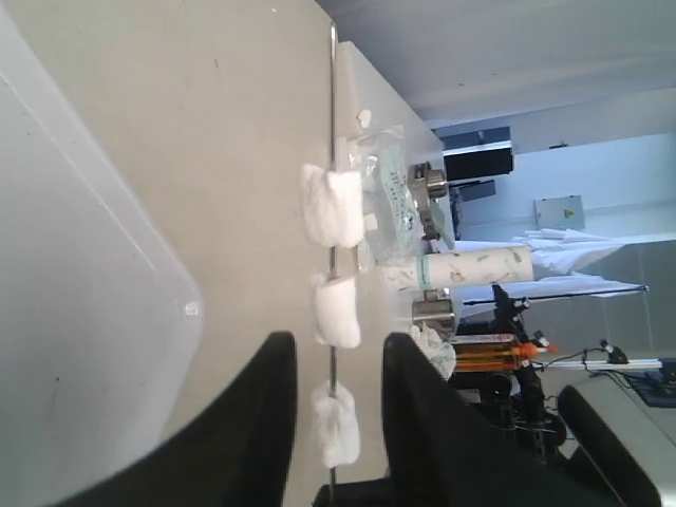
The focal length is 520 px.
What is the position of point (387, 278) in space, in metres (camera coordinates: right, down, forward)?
(0.092, 0.089, 0.943)

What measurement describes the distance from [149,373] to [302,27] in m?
0.544

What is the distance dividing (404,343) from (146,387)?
23.7 cm

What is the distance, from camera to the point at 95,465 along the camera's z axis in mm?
259

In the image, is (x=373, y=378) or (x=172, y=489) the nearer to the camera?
(x=172, y=489)

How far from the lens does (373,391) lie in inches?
29.89

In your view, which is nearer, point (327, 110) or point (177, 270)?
point (177, 270)

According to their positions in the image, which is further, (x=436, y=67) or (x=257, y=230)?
(x=436, y=67)

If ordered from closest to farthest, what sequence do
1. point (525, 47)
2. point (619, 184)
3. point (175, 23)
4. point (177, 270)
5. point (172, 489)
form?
point (172, 489)
point (177, 270)
point (175, 23)
point (525, 47)
point (619, 184)

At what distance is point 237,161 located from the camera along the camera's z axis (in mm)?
463

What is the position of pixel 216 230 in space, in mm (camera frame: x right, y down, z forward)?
(-95, 1, 409)

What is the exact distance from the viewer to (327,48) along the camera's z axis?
814 millimetres

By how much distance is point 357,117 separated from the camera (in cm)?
88.5

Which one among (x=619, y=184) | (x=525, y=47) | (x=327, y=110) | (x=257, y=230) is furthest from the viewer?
(x=619, y=184)

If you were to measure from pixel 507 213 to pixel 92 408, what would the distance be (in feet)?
19.357

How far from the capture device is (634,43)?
1309 millimetres

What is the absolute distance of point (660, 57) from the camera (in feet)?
4.647

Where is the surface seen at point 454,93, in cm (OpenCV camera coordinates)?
(34.5, -39.7, 152.1)

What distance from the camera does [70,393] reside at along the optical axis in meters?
0.251

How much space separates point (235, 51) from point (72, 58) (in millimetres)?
223

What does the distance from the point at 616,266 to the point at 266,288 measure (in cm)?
531.7

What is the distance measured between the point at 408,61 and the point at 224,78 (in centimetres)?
89.3

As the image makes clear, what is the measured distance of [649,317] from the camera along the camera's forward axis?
15.756ft
